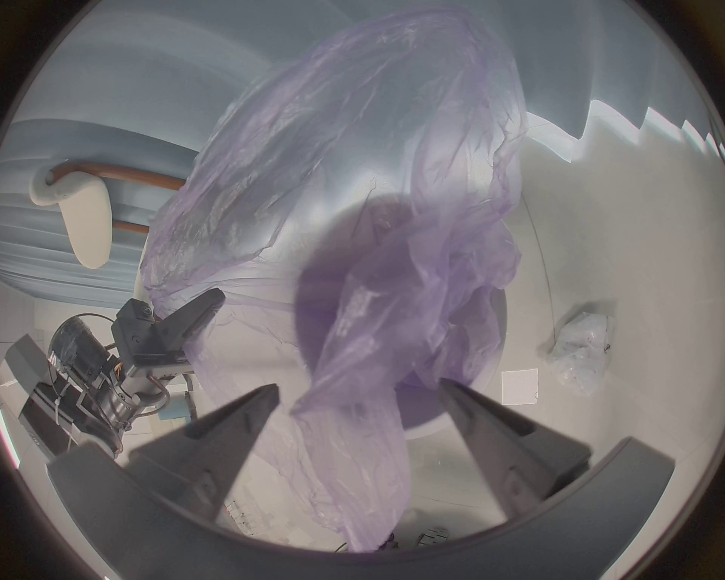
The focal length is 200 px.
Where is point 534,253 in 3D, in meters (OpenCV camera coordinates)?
(0.299, -0.065, 0.270)

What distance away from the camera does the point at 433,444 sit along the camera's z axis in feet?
1.10

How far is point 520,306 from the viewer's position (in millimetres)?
280

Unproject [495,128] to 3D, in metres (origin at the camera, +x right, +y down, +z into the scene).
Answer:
(0.219, -0.266, 0.224)

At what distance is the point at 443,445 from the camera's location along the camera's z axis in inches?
12.70

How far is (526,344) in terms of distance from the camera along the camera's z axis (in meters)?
0.27

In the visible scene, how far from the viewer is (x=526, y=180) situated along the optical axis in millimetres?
272

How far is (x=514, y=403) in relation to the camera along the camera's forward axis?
262 millimetres

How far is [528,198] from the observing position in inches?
10.75

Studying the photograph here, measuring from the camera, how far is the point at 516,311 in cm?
28.4

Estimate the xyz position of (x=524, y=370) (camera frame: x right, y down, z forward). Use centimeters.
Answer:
(27.9, 13.7, 26.3)

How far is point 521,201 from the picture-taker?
281 millimetres
